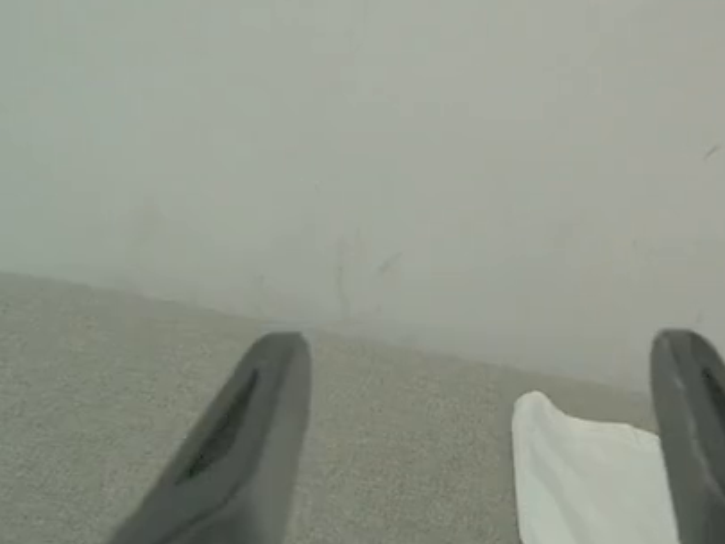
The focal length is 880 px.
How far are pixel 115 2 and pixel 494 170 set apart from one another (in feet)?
0.903

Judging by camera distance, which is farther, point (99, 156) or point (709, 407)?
point (99, 156)

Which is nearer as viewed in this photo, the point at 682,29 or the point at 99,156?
the point at 682,29

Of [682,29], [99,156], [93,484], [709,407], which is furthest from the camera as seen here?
[99,156]

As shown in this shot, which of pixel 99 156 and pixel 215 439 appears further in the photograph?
pixel 99 156

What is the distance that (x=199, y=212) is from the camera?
668 millimetres

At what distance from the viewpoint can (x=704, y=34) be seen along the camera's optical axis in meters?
0.532

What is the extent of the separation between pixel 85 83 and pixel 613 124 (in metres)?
0.363

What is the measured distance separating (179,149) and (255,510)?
1.924 ft

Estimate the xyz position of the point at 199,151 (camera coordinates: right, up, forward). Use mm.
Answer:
(-113, 85, 646)

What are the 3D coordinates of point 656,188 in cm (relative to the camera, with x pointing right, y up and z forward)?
(20.1, 5.6, 58.5)

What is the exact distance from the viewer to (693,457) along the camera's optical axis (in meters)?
0.080

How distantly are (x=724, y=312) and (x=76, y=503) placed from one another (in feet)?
1.481

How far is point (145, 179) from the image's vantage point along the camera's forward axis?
0.664 m

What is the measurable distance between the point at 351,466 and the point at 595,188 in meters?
0.293

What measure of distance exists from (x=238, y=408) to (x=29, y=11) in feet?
1.968

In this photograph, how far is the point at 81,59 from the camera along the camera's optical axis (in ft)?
2.075

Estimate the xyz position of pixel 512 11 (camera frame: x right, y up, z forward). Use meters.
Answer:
(0.095, 0.167, 0.553)

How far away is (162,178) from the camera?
0.662m

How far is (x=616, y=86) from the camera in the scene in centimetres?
56.0

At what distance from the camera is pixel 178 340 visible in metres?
0.498

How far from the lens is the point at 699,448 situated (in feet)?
0.262

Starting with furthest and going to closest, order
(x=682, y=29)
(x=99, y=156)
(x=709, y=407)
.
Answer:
(x=99, y=156)
(x=682, y=29)
(x=709, y=407)
